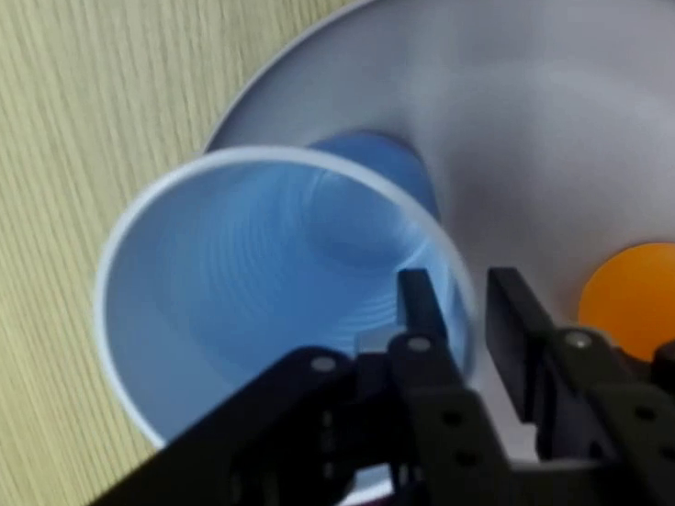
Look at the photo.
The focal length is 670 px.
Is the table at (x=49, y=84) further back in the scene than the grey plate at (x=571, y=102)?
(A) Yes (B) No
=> A
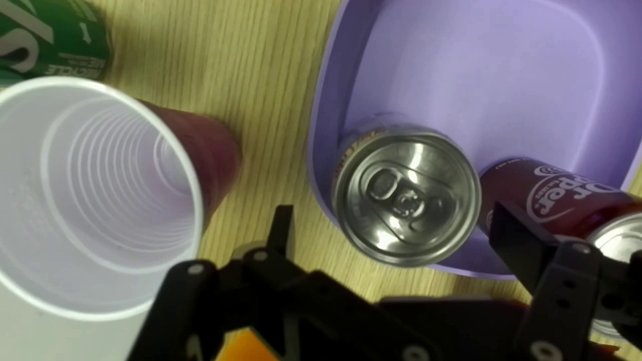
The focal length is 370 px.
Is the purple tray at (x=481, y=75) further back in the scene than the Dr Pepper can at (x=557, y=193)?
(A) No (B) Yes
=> B
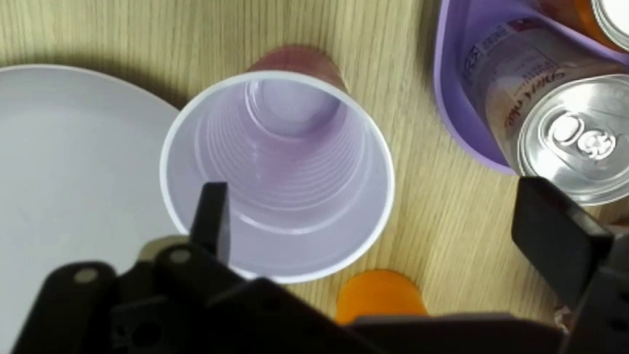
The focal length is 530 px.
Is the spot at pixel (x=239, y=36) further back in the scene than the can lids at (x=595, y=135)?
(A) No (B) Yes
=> B
